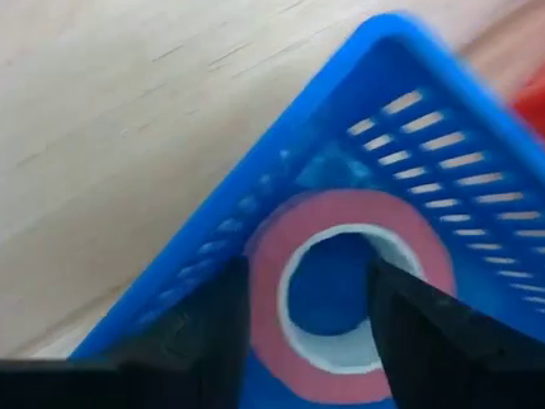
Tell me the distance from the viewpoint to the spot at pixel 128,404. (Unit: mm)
38 mm.
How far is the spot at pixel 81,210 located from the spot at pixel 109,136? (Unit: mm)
Best guess: 29 mm.
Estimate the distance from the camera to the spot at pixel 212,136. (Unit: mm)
About 157 mm from the camera.
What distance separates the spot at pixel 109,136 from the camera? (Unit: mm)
Maybe 151 mm.
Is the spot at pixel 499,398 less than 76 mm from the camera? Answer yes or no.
yes
